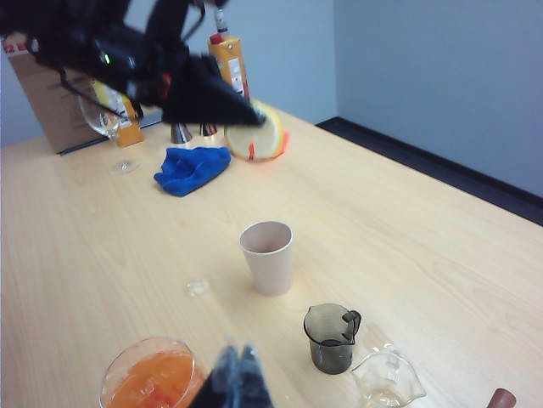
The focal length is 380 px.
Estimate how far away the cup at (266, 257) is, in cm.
54.9
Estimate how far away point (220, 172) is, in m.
0.889
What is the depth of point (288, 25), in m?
2.311
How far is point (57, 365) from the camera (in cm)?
51.2
